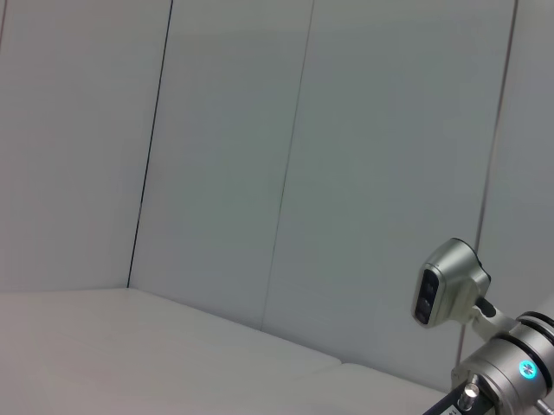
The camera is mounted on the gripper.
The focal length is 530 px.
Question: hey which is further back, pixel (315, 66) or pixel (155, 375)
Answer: Pixel (315, 66).

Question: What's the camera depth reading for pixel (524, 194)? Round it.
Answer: 0.82 metres.

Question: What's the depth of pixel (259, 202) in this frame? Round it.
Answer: 1.10 metres.

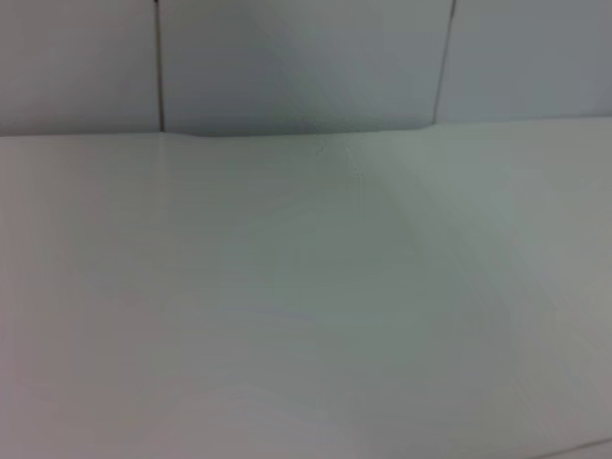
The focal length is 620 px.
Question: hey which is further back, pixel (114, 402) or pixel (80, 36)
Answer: Pixel (80, 36).

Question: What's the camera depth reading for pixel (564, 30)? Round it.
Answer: 0.93 metres.

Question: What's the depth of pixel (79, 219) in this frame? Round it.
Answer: 0.58 metres.

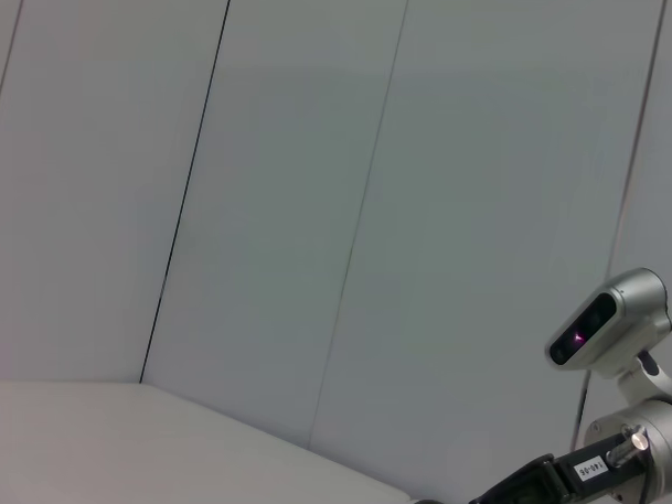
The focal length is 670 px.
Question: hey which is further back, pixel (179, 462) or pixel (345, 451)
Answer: Pixel (345, 451).

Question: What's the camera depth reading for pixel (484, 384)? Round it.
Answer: 0.92 metres.

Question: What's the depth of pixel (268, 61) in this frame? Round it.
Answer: 1.23 metres.

